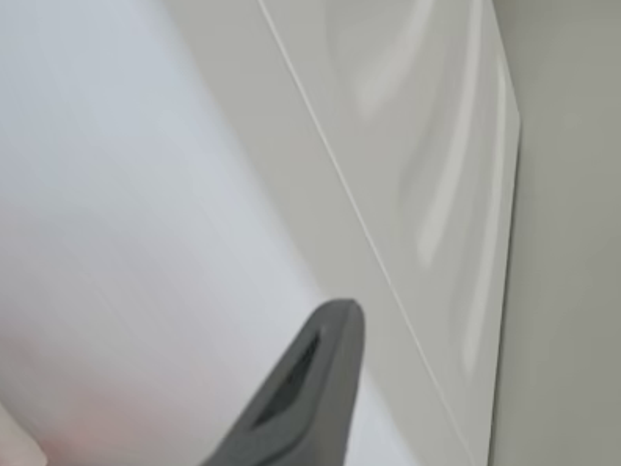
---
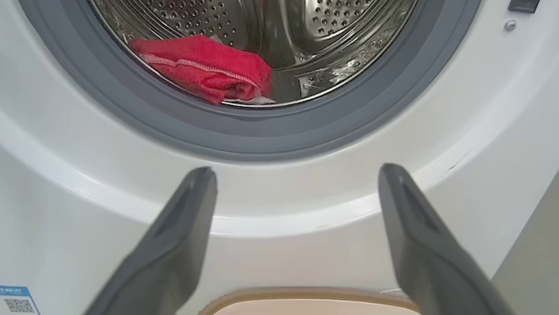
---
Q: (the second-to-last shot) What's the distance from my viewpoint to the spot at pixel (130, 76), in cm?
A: 24.1cm
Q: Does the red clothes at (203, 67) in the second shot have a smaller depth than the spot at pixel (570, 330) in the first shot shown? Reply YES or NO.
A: YES
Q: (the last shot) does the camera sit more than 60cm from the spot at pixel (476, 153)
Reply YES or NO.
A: NO
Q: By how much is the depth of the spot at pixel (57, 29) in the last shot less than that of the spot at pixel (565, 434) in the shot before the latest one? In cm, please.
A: 17.3cm
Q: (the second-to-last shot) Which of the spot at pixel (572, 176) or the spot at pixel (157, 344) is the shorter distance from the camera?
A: The spot at pixel (157, 344)
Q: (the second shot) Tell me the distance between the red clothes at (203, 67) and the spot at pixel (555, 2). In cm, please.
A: 29.7cm
